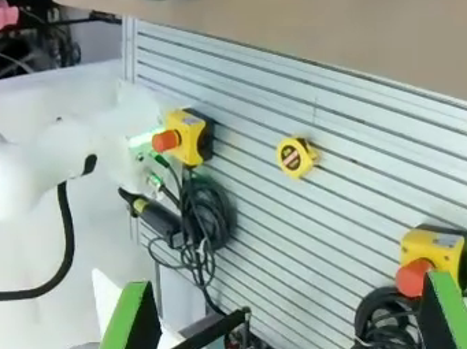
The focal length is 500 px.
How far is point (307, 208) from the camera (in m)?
0.777
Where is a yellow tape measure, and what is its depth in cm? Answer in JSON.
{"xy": [297, 156], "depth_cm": 73.7}
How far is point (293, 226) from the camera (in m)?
0.807
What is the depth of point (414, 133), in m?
0.616
